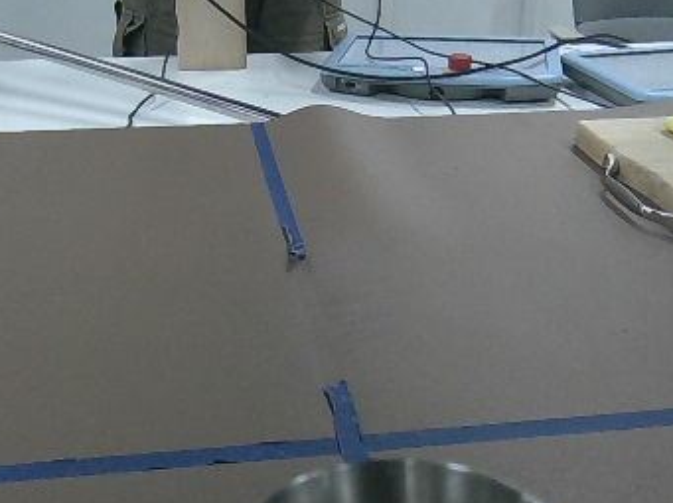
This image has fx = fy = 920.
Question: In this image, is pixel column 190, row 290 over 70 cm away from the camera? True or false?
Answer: False.

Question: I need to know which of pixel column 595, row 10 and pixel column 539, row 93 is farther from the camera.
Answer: Farther: pixel column 595, row 10

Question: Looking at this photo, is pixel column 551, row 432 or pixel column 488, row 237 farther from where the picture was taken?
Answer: Looks like pixel column 488, row 237.

